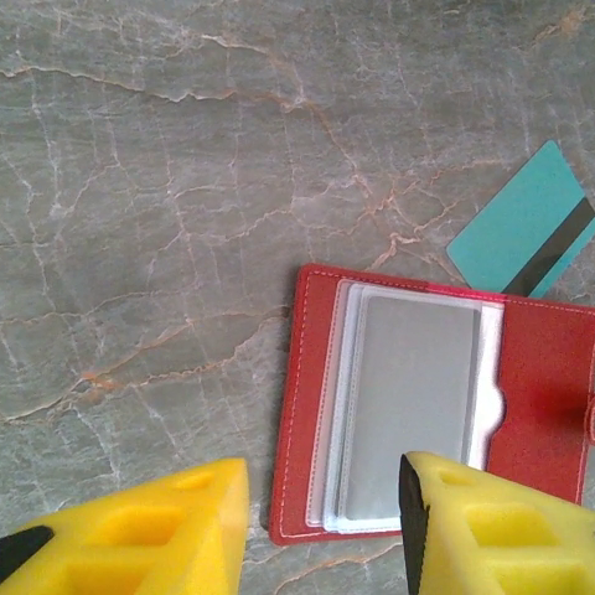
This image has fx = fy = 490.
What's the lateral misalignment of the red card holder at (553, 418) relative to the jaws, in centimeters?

Roughly 10.8 cm to the right.

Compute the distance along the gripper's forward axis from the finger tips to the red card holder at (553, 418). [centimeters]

About 11.4 cm along the axis.

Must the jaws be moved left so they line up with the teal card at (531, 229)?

No.

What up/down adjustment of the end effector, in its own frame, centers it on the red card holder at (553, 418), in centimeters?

It's 7.8 cm down.

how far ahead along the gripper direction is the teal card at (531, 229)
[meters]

Something like 0.154 m.

